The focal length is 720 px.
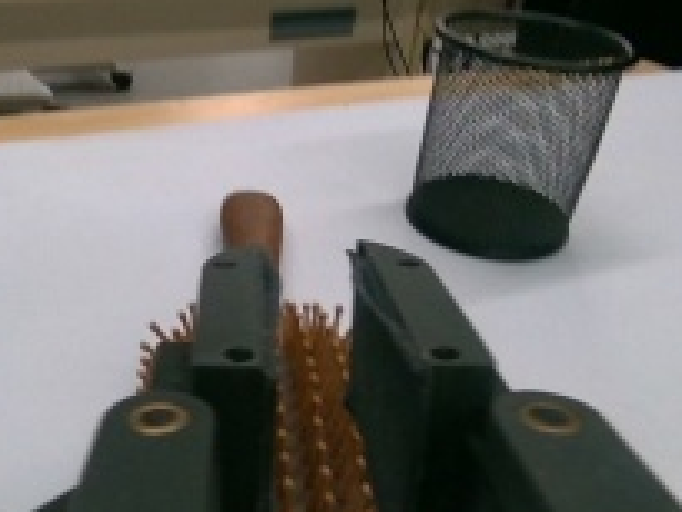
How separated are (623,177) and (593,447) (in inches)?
16.89

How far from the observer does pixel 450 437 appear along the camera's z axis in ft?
0.261

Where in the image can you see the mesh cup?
(517, 134)

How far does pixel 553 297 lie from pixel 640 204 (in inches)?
5.08

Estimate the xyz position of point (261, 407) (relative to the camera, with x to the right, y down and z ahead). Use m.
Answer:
(-0.009, 0.016, 0.078)

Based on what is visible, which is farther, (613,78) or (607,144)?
(607,144)

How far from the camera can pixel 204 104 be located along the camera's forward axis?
54.5 cm

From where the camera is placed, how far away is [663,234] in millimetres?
409

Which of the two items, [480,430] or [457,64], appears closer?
[480,430]

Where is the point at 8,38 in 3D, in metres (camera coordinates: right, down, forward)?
(-0.649, -0.428, 1.334)

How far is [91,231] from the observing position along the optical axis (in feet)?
1.123

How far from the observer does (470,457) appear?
0.079m

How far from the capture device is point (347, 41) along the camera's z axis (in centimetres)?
170.5

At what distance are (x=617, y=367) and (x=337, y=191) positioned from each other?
0.173 m

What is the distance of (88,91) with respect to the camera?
2.036 meters

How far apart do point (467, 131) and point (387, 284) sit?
0.844 feet

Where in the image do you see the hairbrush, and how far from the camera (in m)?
(301, 430), 0.190 m

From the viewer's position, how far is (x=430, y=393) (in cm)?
7.8

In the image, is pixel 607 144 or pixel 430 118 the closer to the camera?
pixel 430 118
